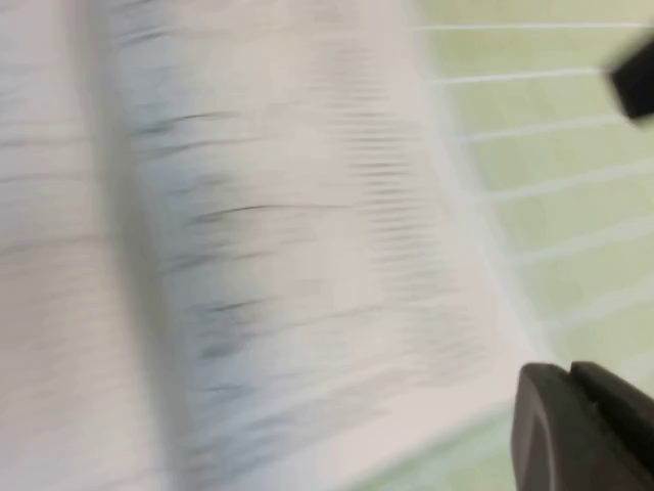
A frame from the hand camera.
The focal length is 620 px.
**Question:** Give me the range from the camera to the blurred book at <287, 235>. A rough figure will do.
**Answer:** 10 inches

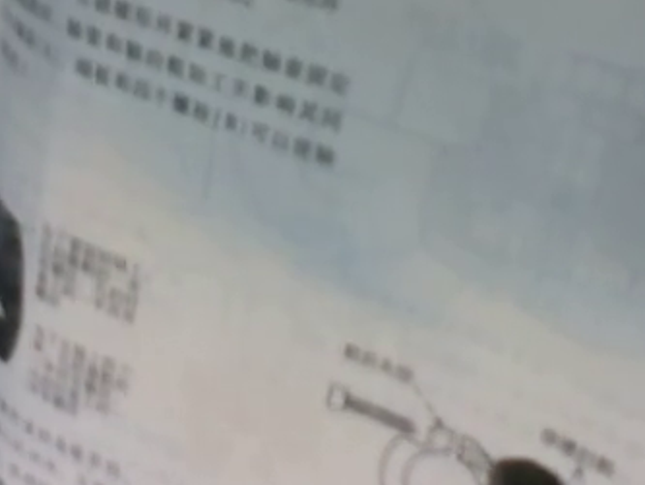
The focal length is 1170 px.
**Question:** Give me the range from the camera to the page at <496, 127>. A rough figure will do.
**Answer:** 6 inches

